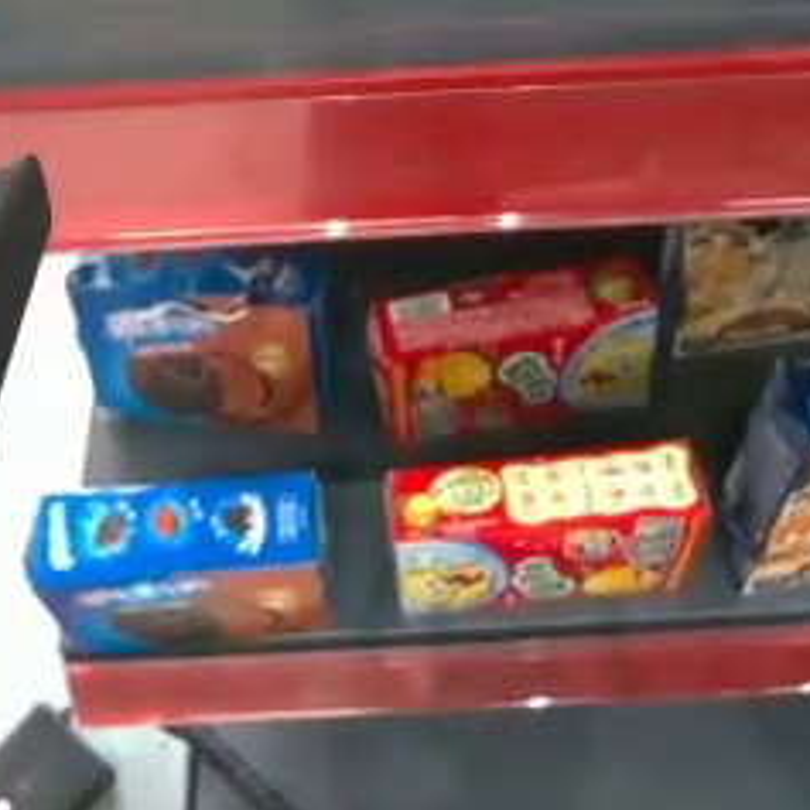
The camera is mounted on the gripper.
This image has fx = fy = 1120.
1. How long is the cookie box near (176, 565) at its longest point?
5 inches.
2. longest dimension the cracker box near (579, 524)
6 inches.
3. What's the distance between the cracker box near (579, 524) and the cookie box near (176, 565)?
8 inches.
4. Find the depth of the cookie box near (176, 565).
21 inches.
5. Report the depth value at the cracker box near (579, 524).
21 inches.
